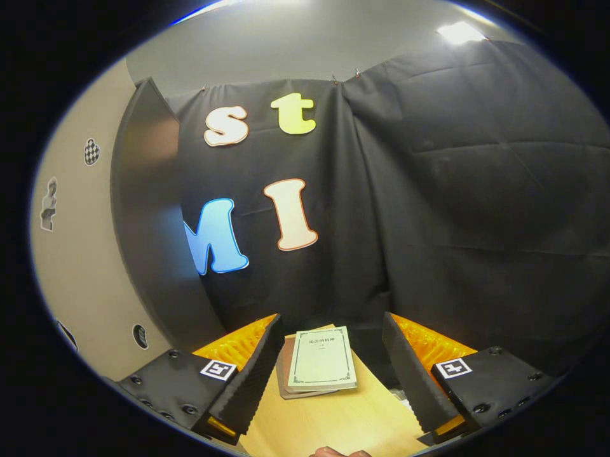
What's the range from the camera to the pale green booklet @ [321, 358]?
Depth: 41.6 centimetres.

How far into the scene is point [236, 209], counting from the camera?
It's roughly 73.4 centimetres from the lens.

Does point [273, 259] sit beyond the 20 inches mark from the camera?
yes

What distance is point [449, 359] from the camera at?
About 6.2 centimetres.

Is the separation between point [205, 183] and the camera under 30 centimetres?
no

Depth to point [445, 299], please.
51.4 centimetres from the camera.

